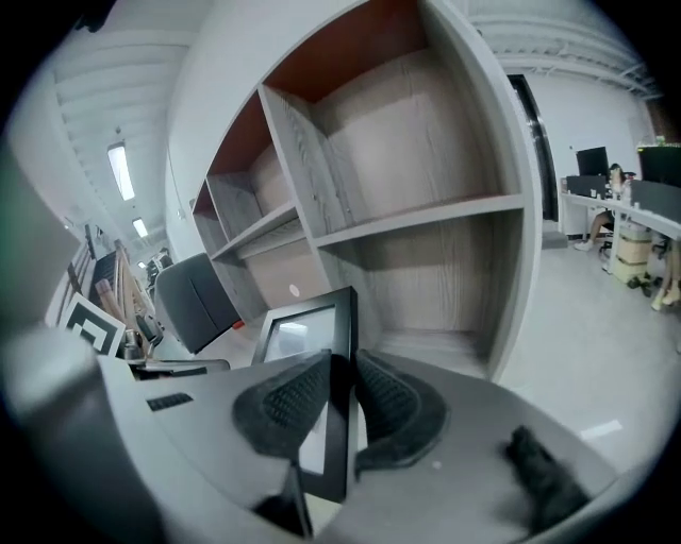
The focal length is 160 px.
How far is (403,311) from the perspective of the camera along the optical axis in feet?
1.165

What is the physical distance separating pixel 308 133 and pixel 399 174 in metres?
0.174

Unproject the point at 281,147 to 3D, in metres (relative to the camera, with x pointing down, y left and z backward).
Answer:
(-0.173, 0.087, -0.180)

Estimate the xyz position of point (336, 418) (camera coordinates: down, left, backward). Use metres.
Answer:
(0.108, 0.005, -0.094)

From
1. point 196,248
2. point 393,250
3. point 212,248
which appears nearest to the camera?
point 393,250

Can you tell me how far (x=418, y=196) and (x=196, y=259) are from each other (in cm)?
88.3

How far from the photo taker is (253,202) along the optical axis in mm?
441

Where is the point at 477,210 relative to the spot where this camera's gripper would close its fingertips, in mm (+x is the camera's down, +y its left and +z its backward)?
(-108, -126, -8)

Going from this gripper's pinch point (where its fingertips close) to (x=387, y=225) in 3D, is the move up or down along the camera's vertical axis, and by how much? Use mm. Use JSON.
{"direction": "up", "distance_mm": 102}

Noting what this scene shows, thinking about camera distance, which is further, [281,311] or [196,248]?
[196,248]

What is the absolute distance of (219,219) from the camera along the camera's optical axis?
0.360m

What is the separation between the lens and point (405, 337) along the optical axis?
348mm

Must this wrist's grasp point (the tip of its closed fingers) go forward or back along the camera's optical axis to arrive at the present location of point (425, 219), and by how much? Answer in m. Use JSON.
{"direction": "forward", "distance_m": 0.035}

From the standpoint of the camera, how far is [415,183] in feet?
0.767

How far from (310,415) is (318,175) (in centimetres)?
29.7

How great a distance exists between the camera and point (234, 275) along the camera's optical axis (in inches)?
25.32

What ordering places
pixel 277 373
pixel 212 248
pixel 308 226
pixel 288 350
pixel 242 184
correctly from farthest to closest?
1. pixel 212 248
2. pixel 242 184
3. pixel 308 226
4. pixel 288 350
5. pixel 277 373

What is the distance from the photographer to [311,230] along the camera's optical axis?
0.730ft

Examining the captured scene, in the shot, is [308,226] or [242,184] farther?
[242,184]

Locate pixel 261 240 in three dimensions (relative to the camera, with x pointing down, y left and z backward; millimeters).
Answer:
(-104, 276, -495)

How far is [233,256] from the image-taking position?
0.640 m

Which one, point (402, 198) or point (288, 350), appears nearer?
point (288, 350)

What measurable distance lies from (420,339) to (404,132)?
406 millimetres

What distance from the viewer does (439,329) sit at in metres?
0.326

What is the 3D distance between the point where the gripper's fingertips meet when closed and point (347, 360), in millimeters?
16

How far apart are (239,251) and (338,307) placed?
66.7 cm

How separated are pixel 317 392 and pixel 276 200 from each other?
45.9 cm
